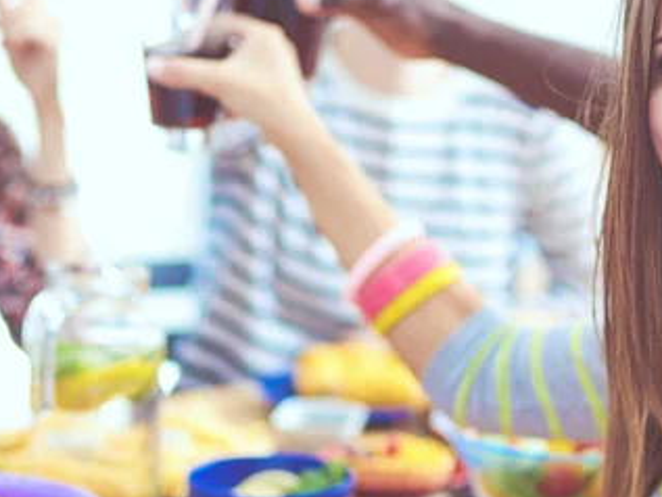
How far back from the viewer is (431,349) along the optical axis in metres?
1.56

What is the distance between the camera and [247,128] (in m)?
2.50

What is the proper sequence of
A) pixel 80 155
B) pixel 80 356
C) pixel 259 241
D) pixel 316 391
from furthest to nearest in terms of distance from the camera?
pixel 80 155 > pixel 259 241 > pixel 316 391 > pixel 80 356

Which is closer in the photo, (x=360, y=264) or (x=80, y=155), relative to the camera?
(x=360, y=264)

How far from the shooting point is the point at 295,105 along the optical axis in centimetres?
157

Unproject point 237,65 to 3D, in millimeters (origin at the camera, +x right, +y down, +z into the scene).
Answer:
(-99, -192, 1576)

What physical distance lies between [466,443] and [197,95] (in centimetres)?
47

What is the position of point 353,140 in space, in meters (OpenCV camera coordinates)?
(0.04, -0.19, 2.69)

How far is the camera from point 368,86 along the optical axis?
2.71m

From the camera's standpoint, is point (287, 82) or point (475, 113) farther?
point (475, 113)

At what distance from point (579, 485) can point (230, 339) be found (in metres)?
1.14

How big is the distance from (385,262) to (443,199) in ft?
3.70

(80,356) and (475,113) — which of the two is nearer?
(80,356)

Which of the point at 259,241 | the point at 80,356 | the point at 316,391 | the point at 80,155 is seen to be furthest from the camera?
the point at 80,155

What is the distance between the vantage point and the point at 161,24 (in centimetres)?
159

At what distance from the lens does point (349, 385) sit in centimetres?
204

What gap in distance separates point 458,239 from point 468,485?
3.15 ft

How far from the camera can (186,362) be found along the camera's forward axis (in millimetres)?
2669

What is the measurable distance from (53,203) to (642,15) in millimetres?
1287

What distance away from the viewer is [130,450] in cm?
155

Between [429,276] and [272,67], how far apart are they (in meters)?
0.28

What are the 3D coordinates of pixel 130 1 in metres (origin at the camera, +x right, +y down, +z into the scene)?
(-0.52, -0.64, 3.89)

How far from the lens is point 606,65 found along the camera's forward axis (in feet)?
4.96
